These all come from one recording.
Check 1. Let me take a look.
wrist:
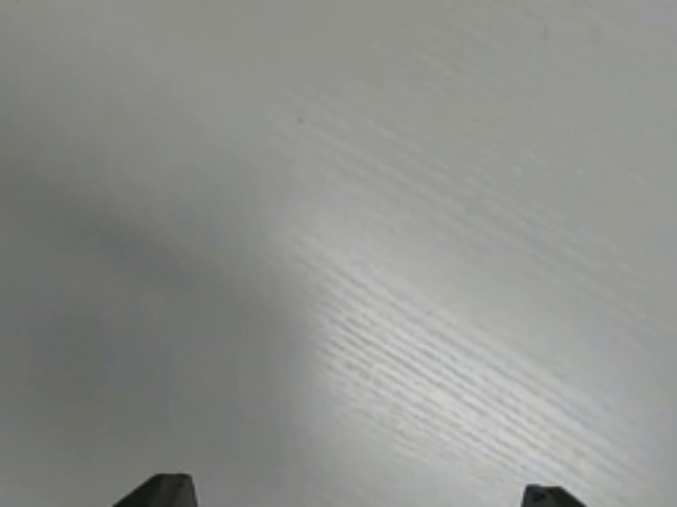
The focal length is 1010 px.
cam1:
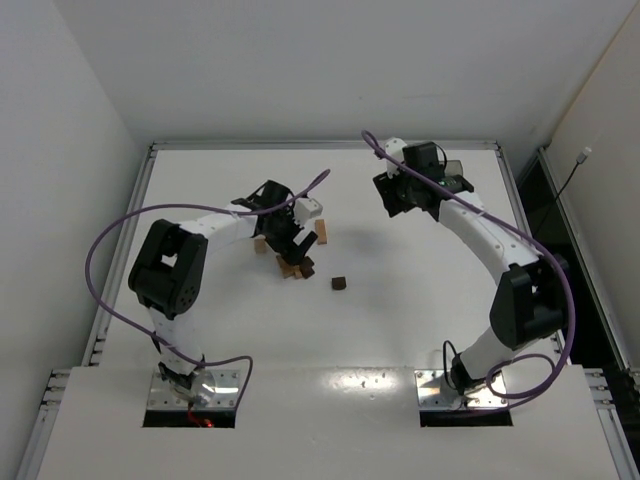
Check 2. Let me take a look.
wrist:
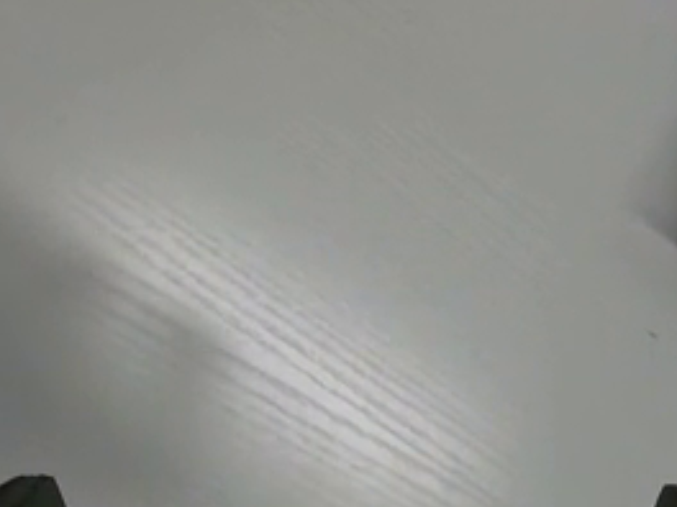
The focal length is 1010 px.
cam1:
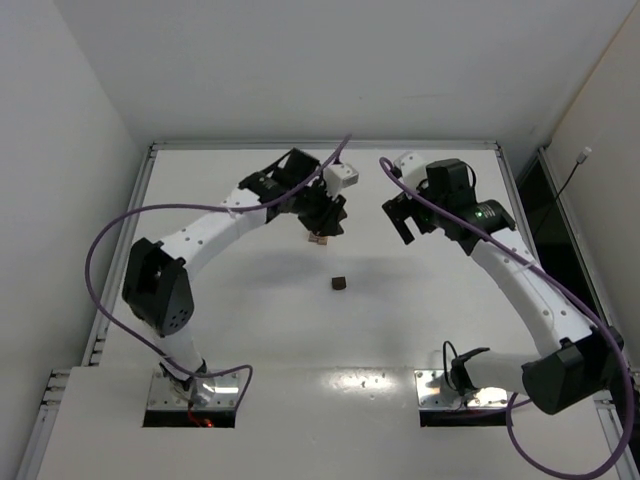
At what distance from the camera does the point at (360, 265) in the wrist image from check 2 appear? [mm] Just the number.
384

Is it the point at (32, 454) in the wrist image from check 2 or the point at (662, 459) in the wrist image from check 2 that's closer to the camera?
point at (32, 454) in the wrist image from check 2

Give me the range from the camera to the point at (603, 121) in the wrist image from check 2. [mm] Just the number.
411

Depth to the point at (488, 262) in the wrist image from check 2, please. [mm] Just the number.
396

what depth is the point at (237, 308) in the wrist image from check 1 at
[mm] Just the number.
310

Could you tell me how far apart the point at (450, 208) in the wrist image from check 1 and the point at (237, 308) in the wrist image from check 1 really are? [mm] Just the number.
73

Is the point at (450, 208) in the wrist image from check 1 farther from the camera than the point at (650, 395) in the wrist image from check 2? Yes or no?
No.

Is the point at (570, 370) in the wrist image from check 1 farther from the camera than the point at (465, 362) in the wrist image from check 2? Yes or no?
No.

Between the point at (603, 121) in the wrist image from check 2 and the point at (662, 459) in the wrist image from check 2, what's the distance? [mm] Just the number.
142

